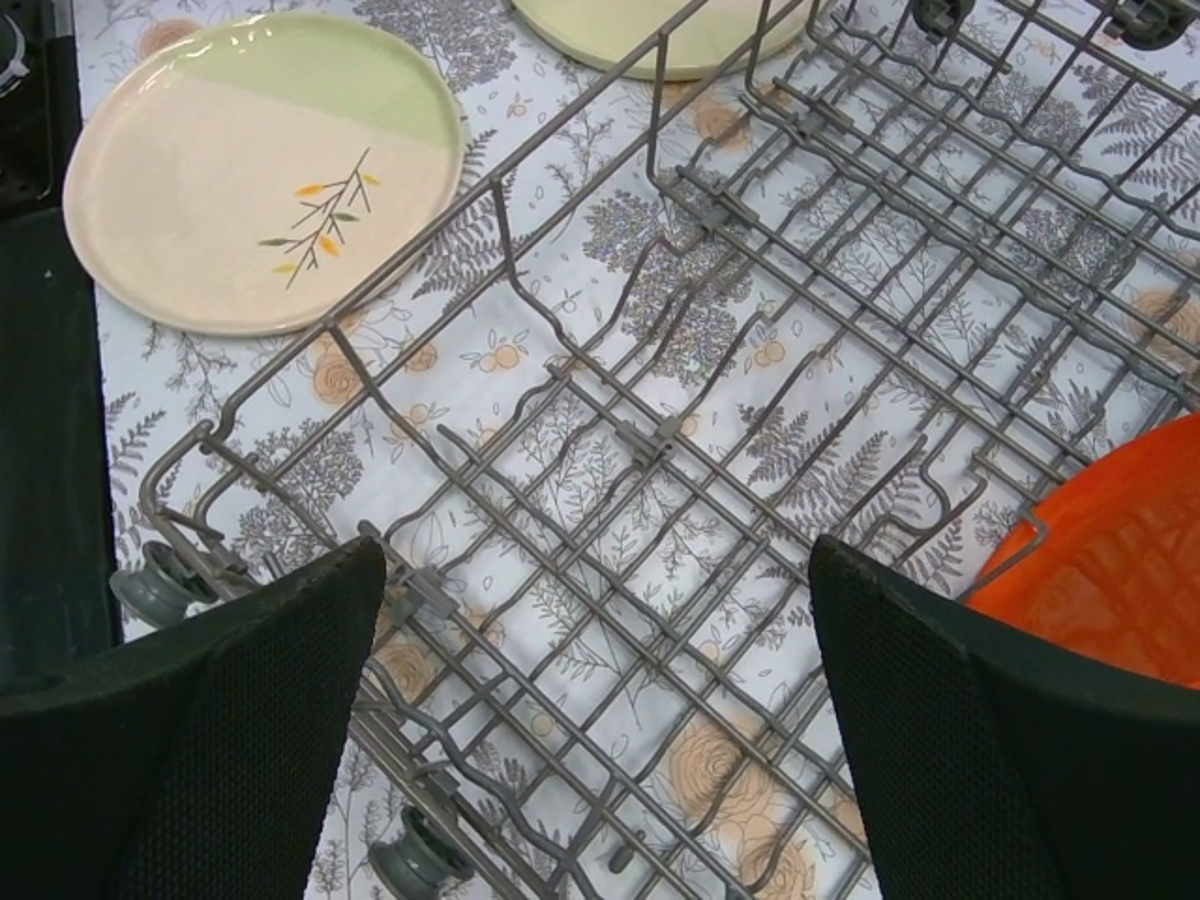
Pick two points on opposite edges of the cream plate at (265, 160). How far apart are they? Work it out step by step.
Physical span: about 20.9 cm
Edges: (113, 294), (401, 42)
Span in the image = sqrt((401 - 113)^2 + (294 - 42)^2) = 383 px
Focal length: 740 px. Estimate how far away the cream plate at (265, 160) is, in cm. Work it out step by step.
Depth = focal length * physical span / span in the image = 740 * 20.9 / 383 = 40.4 cm
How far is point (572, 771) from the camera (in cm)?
29.8
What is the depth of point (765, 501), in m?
0.337
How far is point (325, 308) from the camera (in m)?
0.364
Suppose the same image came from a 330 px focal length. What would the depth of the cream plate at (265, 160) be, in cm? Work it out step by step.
Depth = focal length * physical span / span in the image = 330 * 20.9 / 383 = 18.0 cm
